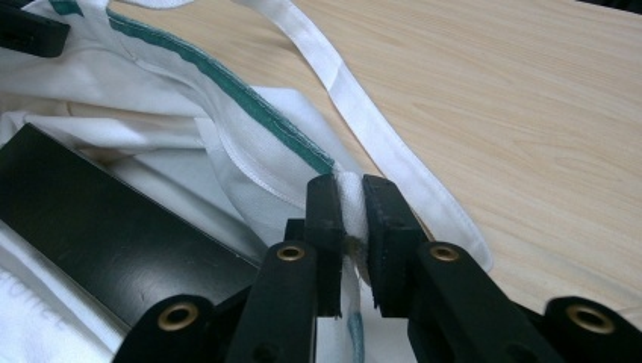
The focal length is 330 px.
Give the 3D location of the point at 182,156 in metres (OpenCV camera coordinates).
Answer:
(-0.101, -0.018, 0.242)

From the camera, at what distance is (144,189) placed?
23.3 centimetres

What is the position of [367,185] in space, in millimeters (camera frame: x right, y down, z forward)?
(15, 1, 105)

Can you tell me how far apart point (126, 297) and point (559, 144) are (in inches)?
10.49

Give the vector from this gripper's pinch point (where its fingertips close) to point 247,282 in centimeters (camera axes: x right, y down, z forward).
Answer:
(-3.9, 3.5, 2.2)

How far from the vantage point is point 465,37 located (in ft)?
0.91

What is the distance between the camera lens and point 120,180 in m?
0.17

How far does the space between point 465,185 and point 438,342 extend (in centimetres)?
16.6

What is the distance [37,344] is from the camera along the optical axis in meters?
0.17

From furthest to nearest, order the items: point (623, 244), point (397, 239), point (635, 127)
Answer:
point (635, 127) > point (623, 244) > point (397, 239)

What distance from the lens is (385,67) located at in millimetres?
270

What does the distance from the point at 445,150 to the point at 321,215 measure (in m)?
0.17

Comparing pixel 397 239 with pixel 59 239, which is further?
pixel 59 239

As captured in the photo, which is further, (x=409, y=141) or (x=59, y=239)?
(x=409, y=141)

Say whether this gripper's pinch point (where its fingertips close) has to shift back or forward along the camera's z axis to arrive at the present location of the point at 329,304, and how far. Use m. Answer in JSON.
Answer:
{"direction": "back", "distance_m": 0.032}

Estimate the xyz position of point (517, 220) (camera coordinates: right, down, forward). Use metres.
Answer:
(0.118, 0.023, 0.197)

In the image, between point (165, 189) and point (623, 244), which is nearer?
point (623, 244)

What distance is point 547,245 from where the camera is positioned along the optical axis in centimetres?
18.8

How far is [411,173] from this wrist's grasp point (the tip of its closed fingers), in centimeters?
11.9

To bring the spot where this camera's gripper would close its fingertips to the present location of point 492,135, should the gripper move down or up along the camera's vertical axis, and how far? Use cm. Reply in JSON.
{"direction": "up", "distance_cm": 3.8}

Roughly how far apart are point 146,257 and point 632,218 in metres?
0.26

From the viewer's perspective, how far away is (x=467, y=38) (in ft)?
0.91

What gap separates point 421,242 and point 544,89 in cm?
23.2

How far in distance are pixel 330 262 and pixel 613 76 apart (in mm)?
286

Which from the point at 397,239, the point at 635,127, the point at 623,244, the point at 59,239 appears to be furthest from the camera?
the point at 635,127

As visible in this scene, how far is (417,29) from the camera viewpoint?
0.946 ft

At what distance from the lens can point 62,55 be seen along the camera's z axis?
0.681ft
